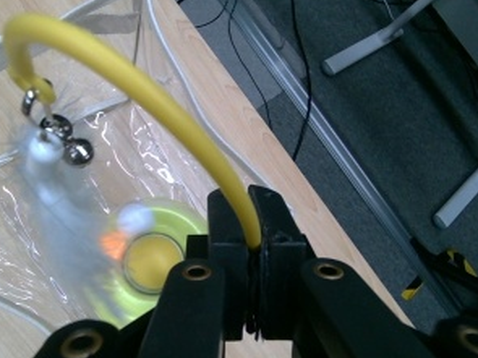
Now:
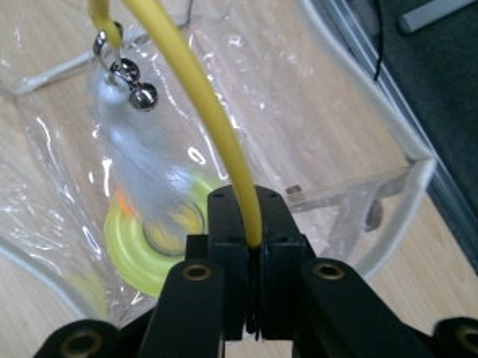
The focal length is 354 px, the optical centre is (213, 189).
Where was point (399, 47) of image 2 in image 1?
[325, 87]
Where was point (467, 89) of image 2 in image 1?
[386, 120]
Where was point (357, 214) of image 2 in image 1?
hidden
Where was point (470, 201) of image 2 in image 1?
[401, 217]
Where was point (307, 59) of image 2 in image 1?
[229, 121]
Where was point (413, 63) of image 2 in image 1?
[339, 100]
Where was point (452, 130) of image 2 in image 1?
[378, 155]
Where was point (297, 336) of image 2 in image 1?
on the gripper
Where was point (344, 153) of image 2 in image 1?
hidden
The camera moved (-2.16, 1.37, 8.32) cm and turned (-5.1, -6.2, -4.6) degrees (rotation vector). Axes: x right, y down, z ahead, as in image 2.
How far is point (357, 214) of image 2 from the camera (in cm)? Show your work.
In image 1: hidden, so can't triangulate
Depth ≈ 21.0 cm
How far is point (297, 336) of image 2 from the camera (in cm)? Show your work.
In image 1: it moves with the camera, so can't triangulate
Depth ≈ 7.5 cm
